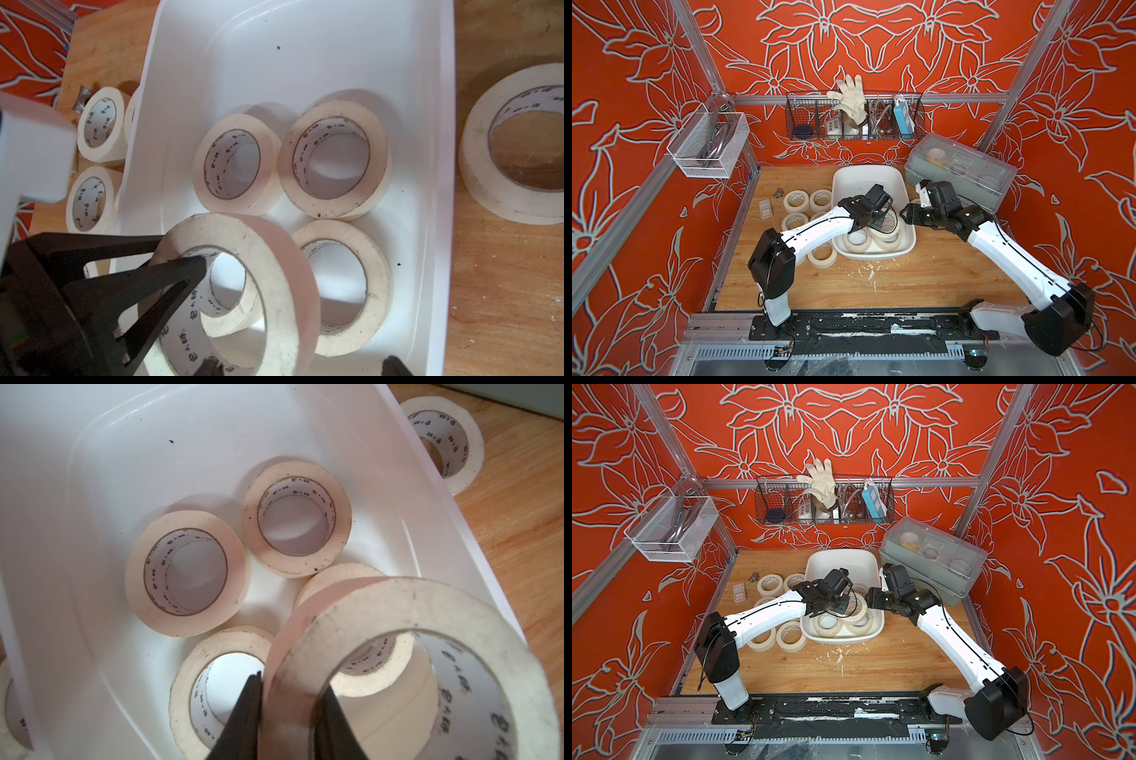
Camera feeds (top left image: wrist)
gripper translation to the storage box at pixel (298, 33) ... left by 1 centimetre, up by 12 centimetres, forward by 37 centimetres
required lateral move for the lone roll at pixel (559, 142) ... right
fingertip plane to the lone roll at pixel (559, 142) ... 18 centimetres
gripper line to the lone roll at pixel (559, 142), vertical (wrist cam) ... up by 3 centimetres
